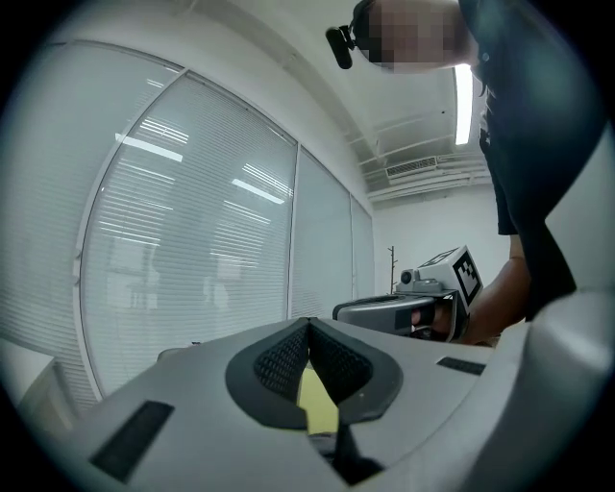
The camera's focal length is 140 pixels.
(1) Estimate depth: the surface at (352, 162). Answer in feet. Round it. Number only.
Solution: 7
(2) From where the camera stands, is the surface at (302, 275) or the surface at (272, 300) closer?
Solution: surface at (272, 300)
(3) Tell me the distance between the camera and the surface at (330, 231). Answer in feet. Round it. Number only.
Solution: 5
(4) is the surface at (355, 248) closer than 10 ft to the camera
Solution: Yes.
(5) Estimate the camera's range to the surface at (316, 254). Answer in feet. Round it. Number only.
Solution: 4
